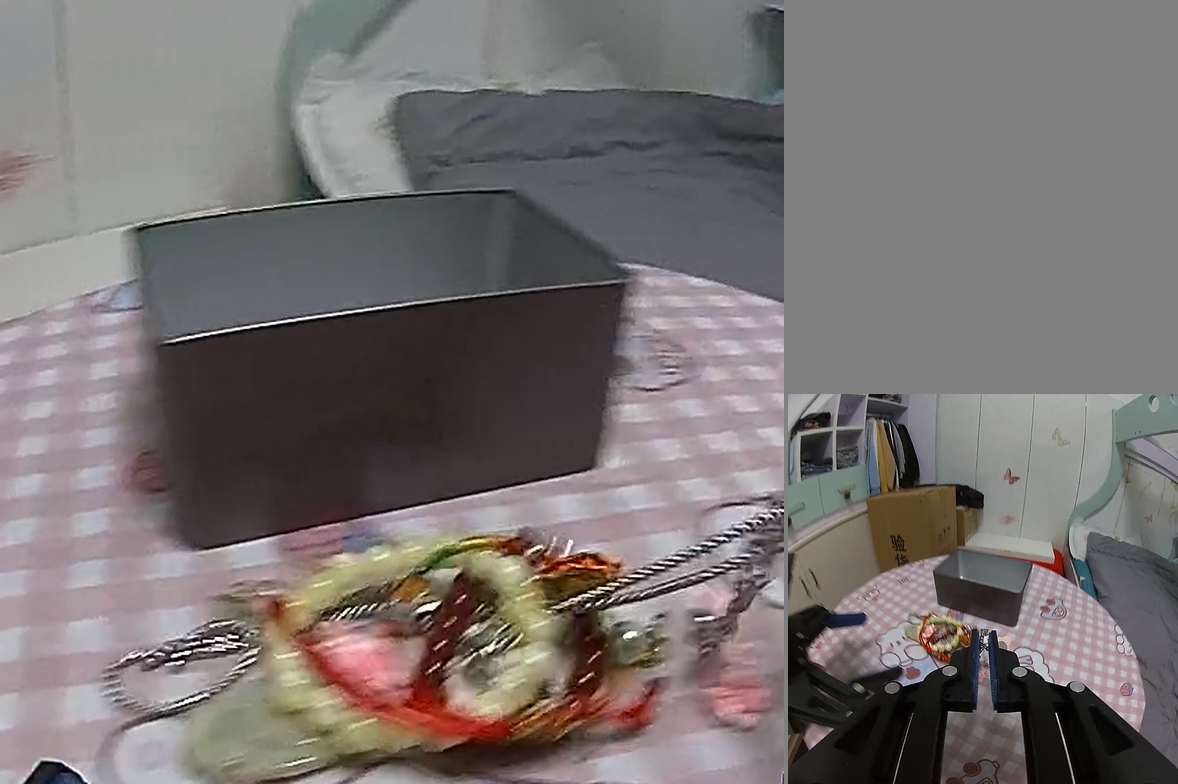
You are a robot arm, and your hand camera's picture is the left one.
[INFO] measured depth of pixel (89,706): 19 centimeters
[INFO] pixel (675,581) depth from viewpoint: 23 centimeters
[INFO] line length pixel (356,64) to the open grey tin at (376,361): 135 centimeters
[INFO] camera proximity the open grey tin at (376,361) vs pixel (238,261): The open grey tin at (376,361)
[INFO] the small pink charm at (735,701) distance from viewpoint: 19 centimeters
[INFO] estimated 3D distance, pixel (675,581) to the small pink charm at (735,701): 4 centimeters
[INFO] straight-line distance pixel (238,261) to pixel (61,207): 120 centimeters
[INFO] pixel (356,64) distance from viewpoint: 145 centimeters
